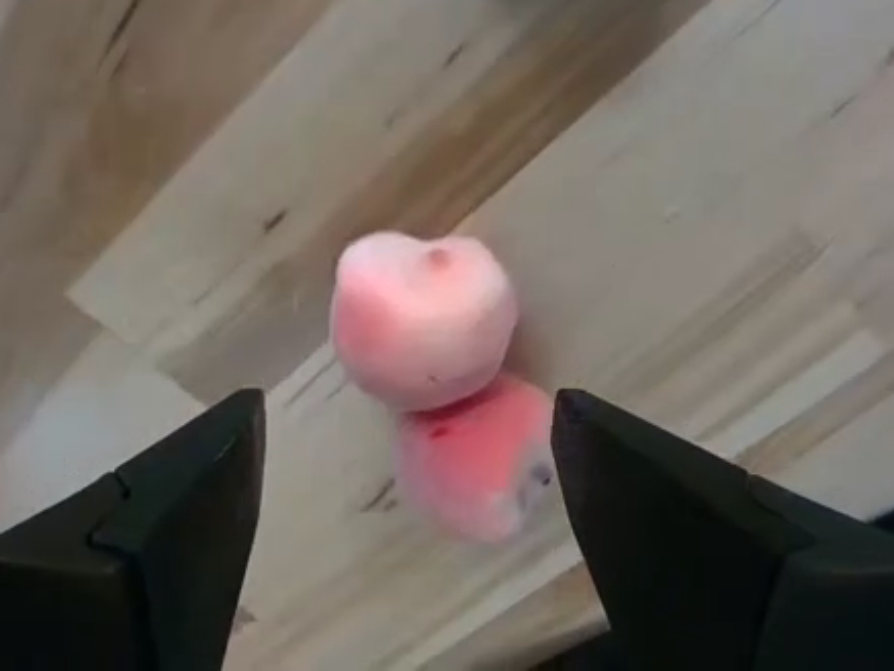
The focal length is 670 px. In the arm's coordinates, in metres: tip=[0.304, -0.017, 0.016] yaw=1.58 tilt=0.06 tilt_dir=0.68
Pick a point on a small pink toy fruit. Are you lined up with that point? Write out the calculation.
Small pink toy fruit: pixel (473, 444)
Spot straight below the gripper: (420, 412)
Offset right in the picture ≈ 0.010 m
Offset up in the picture ≈ -0.008 m
Picture right, in the arm's axes = (cos(yaw), sin(yaw)) = (cos(1.58), sin(1.58)) = (-0.009, 1.000)
Picture up, in the arm's axes = (-sin(yaw), cos(yaw)) = (-1.000, -0.009)
Move = offset right * picture right + offset up * picture up = 0.010 * (-0.009, 1.000) + (-0.008) * (-1.000, -0.009) = (0.008, 0.010) m
Goal = tip + move = (0.304, -0.017) + (0.008, 0.010) = (0.312, -0.007) m
Distance to move = sqrt(0.008^2 + 0.010^2) = 0.013 m
Lined up (within 0.02 m)? 0.013 < 0.02, so yes
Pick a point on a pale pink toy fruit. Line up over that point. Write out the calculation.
Pale pink toy fruit: pixel (424, 303)
Spot straight below the gripper: (420, 412)
Offset right in the picture ≈ 0.000 m
Offset up in the picture ≈ 0.019 m
Picture right, in the arm's axes = (cos(yaw), sin(yaw)) = (cos(1.58), sin(1.58)) = (-0.009, 1.000)
Picture up, in the arm's axes = (-sin(yaw), cos(yaw)) = (-1.000, -0.009)
Move = offset right * picture right + offset up * picture up = 0.000 * (-0.009, 1.000) + 0.019 * (-1.000, -0.009) = (-0.019, 0.000) m
Goal = tip + move = (0.304, -0.017) + (-0.019, 0.000) = (0.285, -0.017) m
Distance to move = sqrt((-0.019)^2 + 0.000^2) = 0.019 m
Lined up before moving (within 0.02 m)? 0.019 < 0.02, so yes
